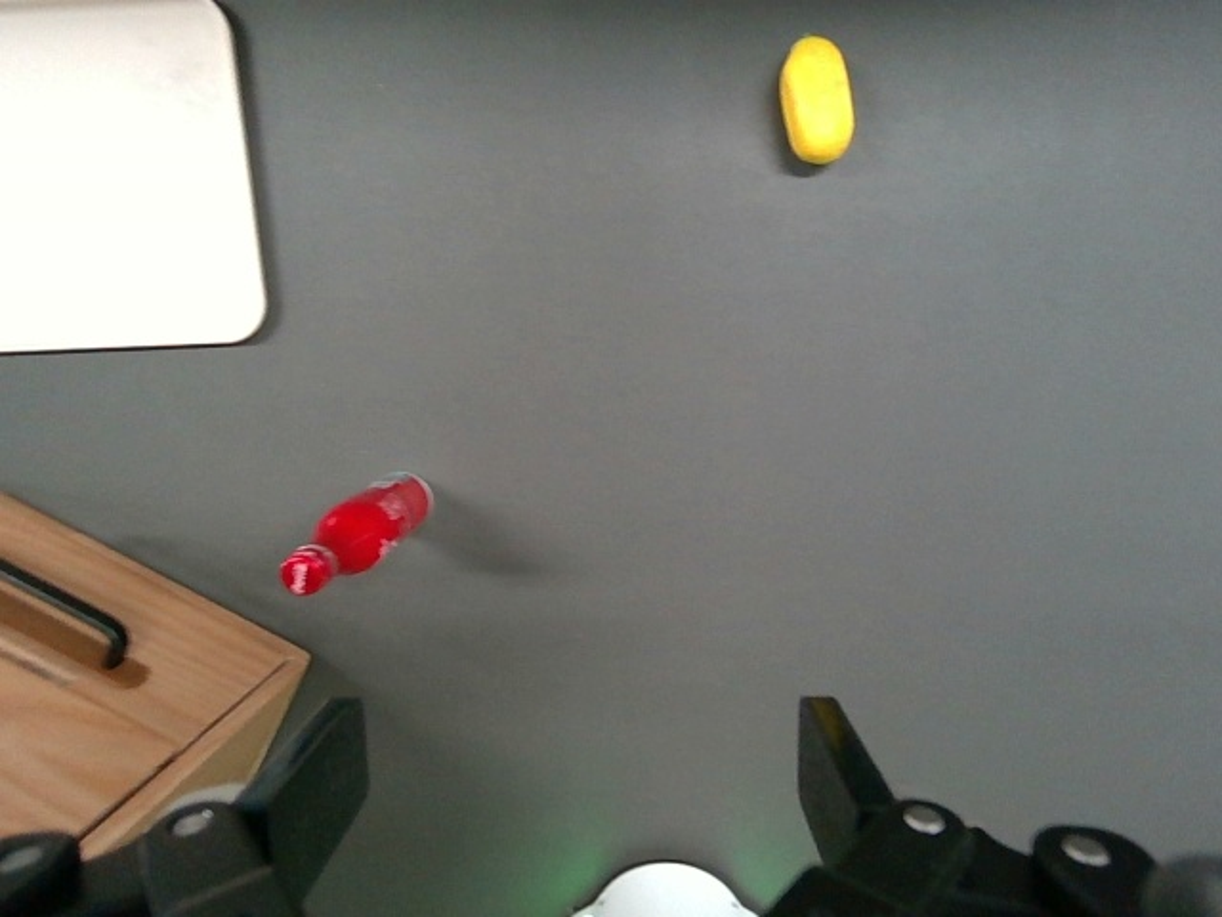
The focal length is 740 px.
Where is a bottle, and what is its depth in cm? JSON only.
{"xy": [358, 530], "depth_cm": 51.8}
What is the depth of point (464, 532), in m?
0.64
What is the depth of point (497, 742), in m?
0.68
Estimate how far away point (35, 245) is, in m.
0.59
